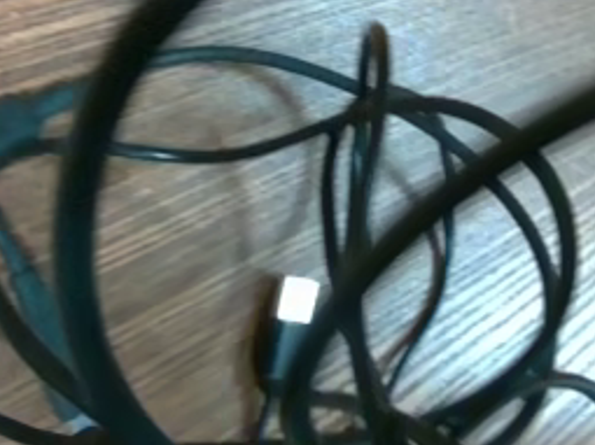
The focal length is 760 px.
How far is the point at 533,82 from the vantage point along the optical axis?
274mm

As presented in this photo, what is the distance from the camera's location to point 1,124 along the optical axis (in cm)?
17.8

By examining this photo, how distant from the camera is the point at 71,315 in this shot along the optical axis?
193 millimetres

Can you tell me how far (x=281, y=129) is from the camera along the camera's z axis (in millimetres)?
221

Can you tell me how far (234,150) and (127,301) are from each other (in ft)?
0.163

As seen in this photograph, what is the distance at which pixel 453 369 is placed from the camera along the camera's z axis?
264 mm

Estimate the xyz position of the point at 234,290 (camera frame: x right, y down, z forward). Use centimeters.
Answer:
(-1.7, 1.9, 21.7)

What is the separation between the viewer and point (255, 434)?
22.4cm

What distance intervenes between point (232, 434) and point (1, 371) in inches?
2.61

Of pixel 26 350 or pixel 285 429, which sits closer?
pixel 26 350

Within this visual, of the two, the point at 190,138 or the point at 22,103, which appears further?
the point at 190,138

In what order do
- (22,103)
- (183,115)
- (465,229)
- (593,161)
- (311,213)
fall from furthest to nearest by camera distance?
(593,161), (465,229), (311,213), (183,115), (22,103)

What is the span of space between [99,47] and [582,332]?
0.713ft

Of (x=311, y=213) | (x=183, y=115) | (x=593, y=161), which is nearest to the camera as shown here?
(x=183, y=115)

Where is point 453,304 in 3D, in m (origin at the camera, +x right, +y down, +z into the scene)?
(0.055, 0.029, 0.261)

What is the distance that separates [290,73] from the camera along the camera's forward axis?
0.220 meters

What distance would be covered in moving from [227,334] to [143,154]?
0.056 meters

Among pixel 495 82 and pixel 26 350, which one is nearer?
pixel 26 350

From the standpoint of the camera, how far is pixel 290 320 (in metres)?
0.221

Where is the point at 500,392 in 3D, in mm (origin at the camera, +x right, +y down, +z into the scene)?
(76, 64, 278)

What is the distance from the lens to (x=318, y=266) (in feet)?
0.757

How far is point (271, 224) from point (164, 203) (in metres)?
0.033

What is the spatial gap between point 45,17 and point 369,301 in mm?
125
